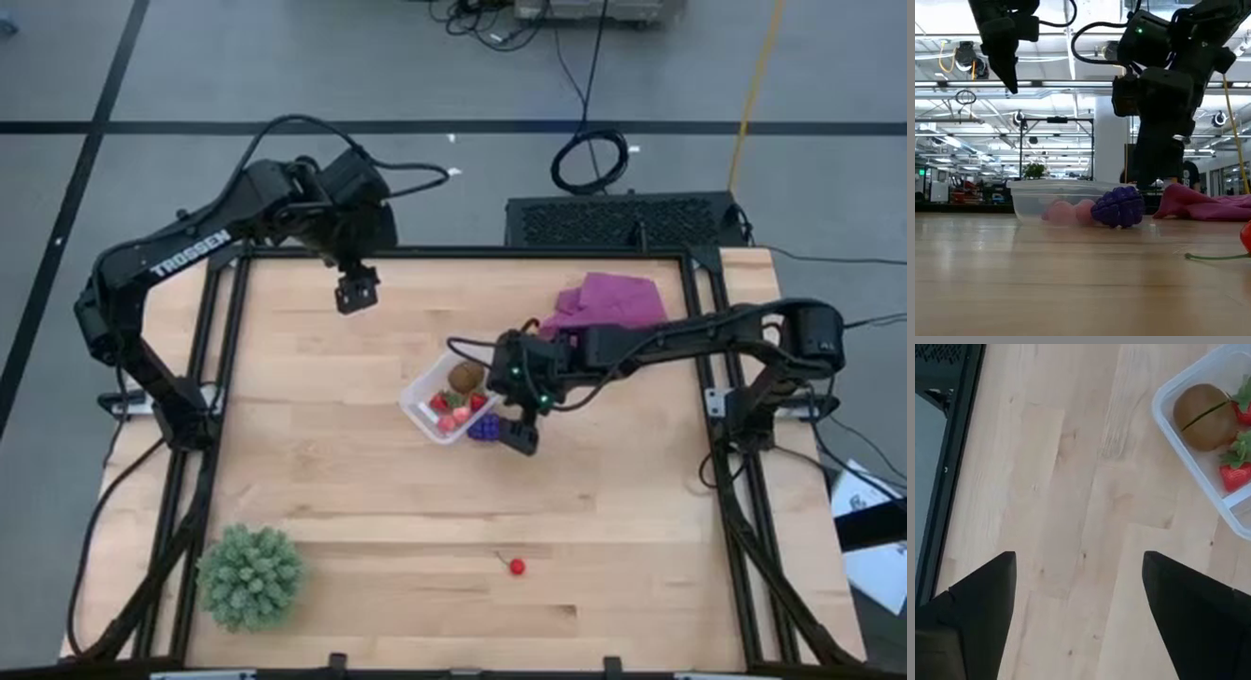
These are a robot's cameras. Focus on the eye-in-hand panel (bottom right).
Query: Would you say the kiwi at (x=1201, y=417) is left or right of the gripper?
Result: Right
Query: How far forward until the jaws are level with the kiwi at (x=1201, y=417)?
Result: Approximately 202 millimeters
